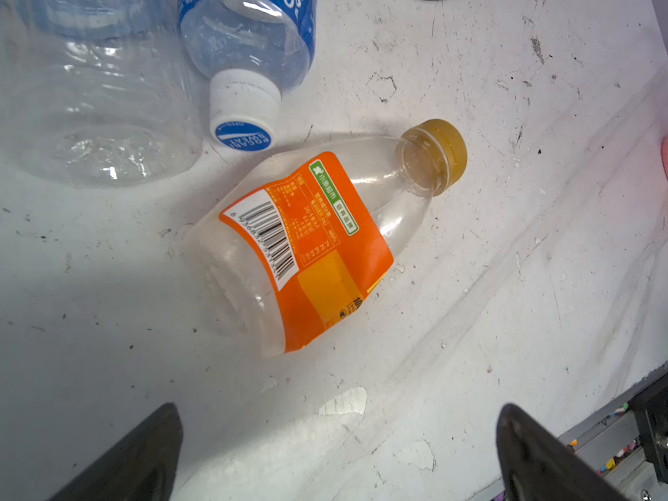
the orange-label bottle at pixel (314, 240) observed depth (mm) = 155
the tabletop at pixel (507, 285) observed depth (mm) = 242
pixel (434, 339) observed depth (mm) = 207
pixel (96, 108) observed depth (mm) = 97
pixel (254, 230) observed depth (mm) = 126
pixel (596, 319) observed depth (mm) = 282
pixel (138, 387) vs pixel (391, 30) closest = pixel (138, 387)
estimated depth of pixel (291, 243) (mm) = 146
